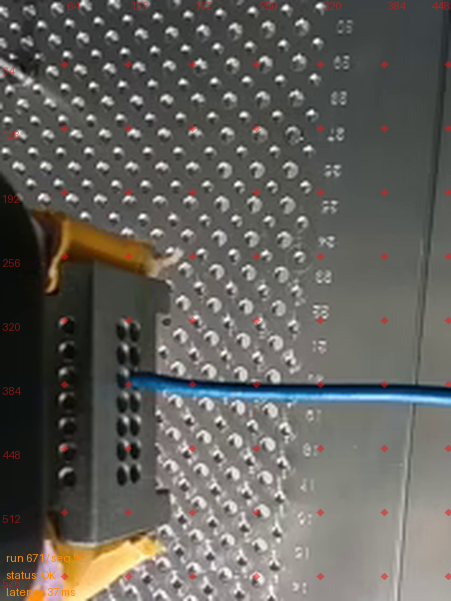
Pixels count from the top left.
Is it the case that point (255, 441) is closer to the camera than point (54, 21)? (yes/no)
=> yes
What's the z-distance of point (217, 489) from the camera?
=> around 45.0 cm
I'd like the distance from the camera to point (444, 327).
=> around 41.6 cm
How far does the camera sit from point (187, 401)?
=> around 45.9 cm
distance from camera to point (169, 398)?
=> around 46.4 cm
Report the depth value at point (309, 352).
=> around 43.9 cm
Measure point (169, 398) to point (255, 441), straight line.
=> around 6.1 cm
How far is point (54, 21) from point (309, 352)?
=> around 26.7 cm
